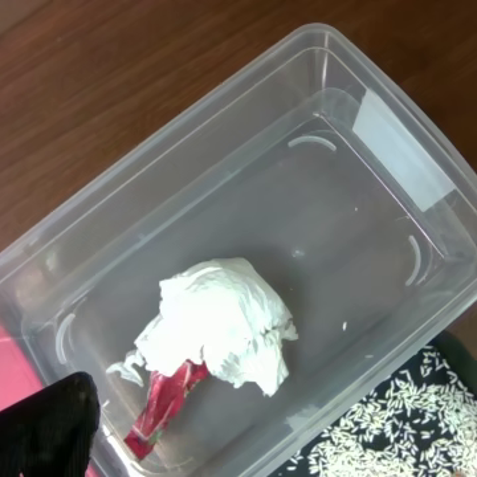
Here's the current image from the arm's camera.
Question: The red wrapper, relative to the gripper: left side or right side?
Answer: left

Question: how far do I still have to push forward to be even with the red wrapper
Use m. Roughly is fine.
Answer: around 0.16 m

